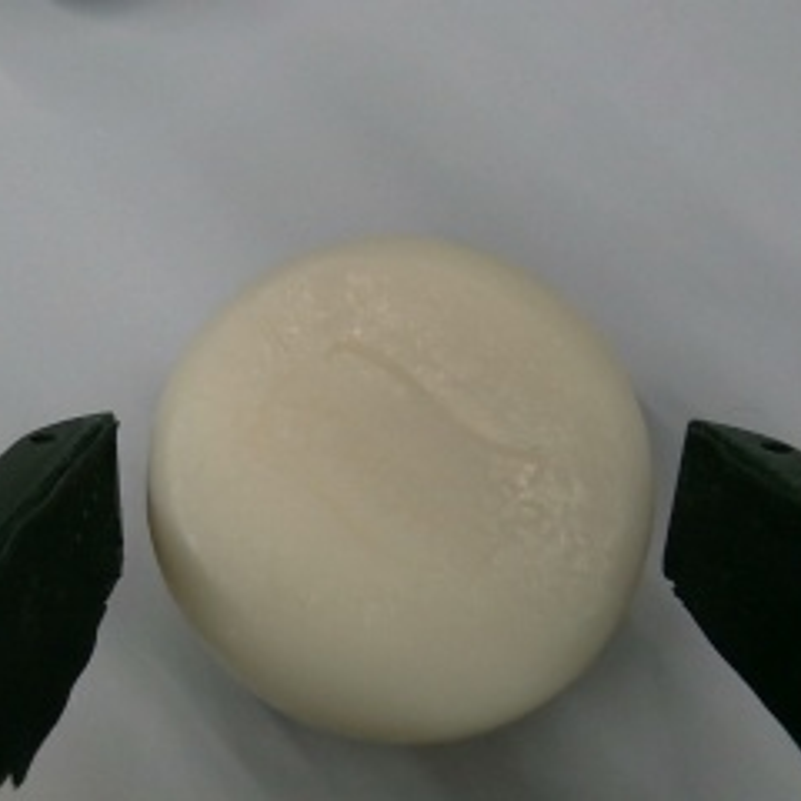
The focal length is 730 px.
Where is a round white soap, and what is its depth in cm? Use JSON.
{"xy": [398, 505], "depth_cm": 8.8}
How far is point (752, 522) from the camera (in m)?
0.078
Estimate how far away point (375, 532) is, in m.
0.087
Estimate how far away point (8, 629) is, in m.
0.066
